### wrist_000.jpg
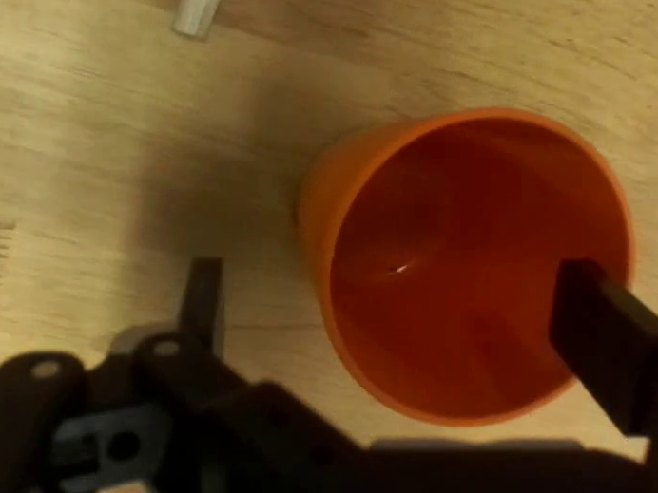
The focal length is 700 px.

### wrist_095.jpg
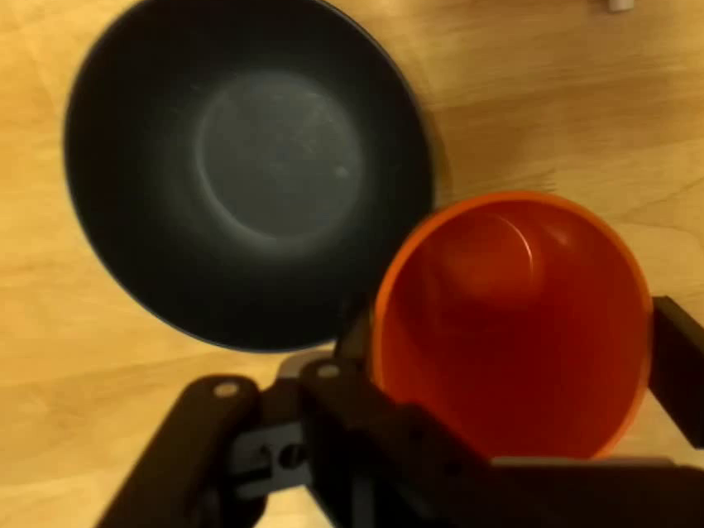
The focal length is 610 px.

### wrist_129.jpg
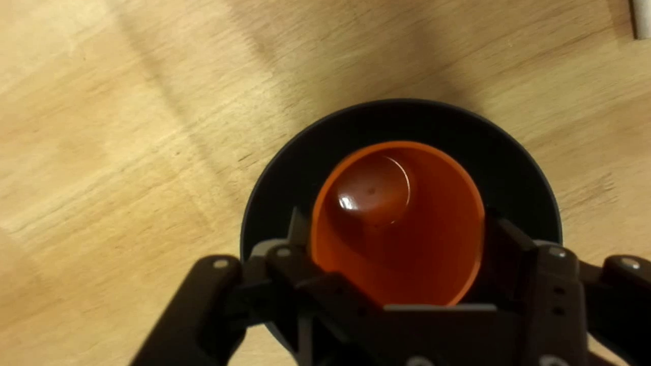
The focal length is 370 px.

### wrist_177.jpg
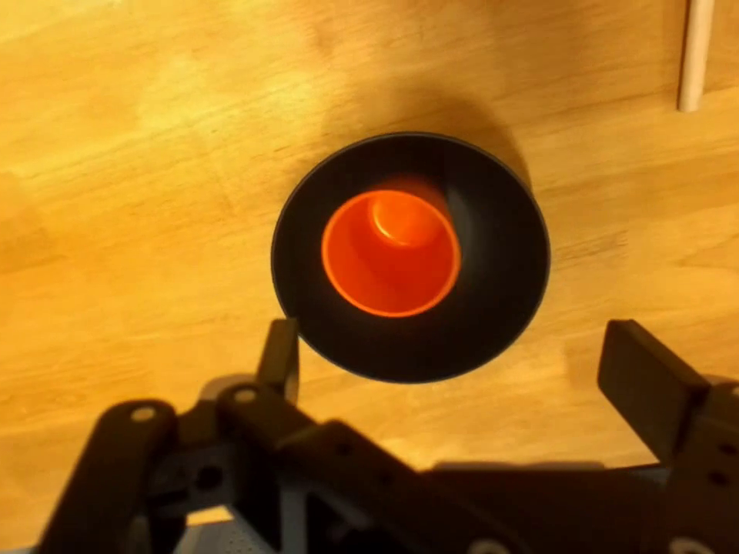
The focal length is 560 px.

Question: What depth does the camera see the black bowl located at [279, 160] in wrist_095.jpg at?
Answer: Looks like 33.8 centimetres.

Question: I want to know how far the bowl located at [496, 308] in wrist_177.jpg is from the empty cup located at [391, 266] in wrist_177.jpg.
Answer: The distance is about 7.8 centimetres.

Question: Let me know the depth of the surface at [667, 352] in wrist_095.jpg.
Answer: 14.0 centimetres.

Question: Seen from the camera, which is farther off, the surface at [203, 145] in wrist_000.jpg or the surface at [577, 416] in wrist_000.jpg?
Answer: I think the surface at [577, 416] in wrist_000.jpg.

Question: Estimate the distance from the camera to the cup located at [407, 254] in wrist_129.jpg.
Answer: Around 21.4 centimetres.

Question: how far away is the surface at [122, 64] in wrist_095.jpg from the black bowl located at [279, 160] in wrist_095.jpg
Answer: roughly 9.0 centimetres

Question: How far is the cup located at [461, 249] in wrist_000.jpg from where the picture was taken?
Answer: I'd estimate 23.4 centimetres.

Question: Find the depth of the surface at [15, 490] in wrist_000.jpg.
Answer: Around 8.3 centimetres.

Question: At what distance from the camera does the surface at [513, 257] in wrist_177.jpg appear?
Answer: It's about 37.8 centimetres away.

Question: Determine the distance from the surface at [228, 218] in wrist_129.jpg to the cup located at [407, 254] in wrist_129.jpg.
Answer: Somewhere around 13.3 centimetres.

